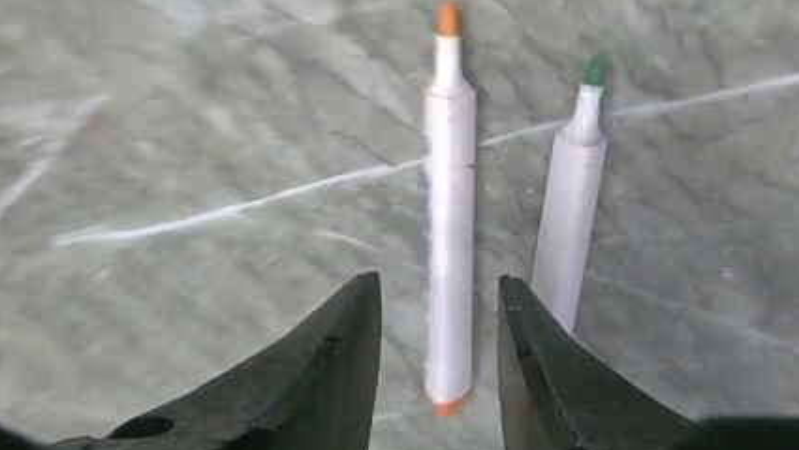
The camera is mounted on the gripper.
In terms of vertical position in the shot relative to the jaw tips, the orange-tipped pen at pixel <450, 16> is further up.
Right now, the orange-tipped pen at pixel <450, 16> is 7 cm from the gripper tips.
